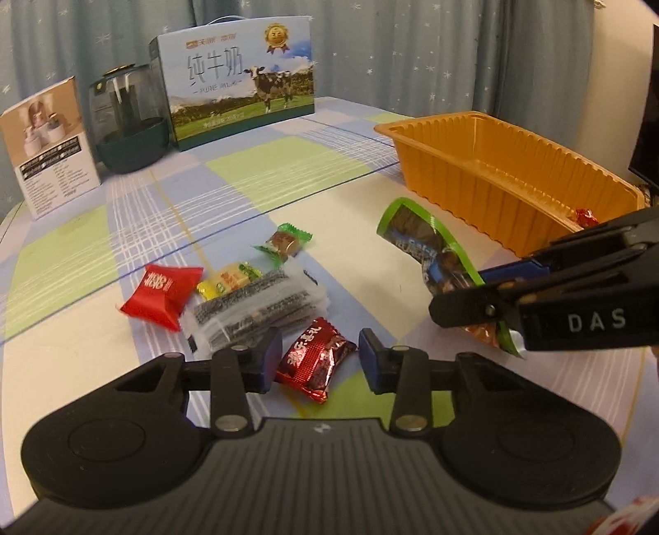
Q: how far away is the point at (x=508, y=75) from the camera in this shot
A: 986 millimetres.
Q: how far away is the red candy at pixel (x=315, y=358) from the camera in this shot
A: 155 millimetres.
Q: how far away is the point at (x=428, y=161) from the camera in this shot
A: 257 millimetres.
Q: how far away is the point at (x=330, y=357) from the camera in this shot
A: 158 millimetres.
